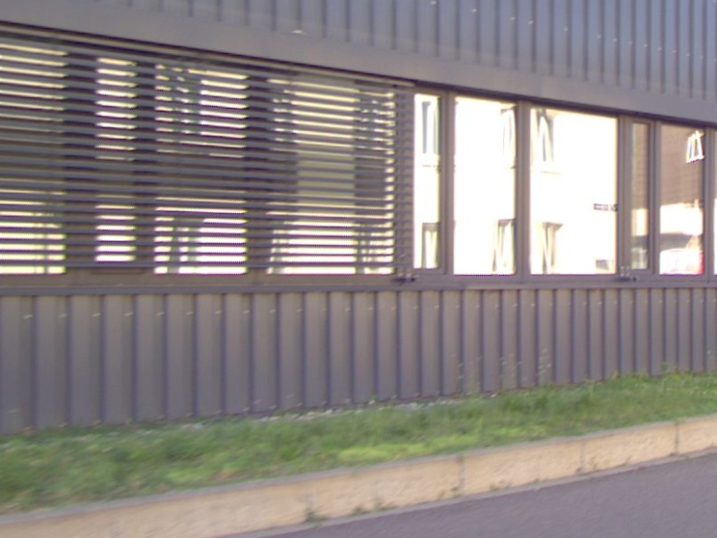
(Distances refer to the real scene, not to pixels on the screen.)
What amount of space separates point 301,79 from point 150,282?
1.90 meters

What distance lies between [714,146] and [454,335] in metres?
3.85

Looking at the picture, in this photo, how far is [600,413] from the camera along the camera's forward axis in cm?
681

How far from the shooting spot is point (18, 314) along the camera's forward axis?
21.3 feet

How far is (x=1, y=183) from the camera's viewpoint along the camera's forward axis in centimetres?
634

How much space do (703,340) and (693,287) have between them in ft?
1.86

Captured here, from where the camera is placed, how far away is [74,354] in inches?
260

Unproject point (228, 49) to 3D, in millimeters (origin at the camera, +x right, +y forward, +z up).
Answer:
(-882, 6952, 1484)

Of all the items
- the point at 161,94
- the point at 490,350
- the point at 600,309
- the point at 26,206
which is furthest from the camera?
the point at 600,309

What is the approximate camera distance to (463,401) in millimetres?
7711

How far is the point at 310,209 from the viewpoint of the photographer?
729 centimetres

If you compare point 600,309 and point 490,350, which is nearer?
point 490,350

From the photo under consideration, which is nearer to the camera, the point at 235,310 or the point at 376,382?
the point at 235,310

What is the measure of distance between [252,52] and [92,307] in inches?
79.8

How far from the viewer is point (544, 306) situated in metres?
8.54

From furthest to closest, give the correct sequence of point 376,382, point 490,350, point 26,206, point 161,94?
1. point 490,350
2. point 376,382
3. point 161,94
4. point 26,206

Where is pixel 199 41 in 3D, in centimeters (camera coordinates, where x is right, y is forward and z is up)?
(-106, 683, 150)

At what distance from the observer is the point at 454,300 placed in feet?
26.4

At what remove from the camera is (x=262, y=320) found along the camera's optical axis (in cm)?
723

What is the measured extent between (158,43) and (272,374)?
2406 millimetres

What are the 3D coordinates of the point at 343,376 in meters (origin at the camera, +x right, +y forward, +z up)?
(-0.09, 7.57, -0.81)

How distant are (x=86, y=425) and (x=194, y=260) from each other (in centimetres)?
127

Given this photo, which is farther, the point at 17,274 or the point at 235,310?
the point at 235,310
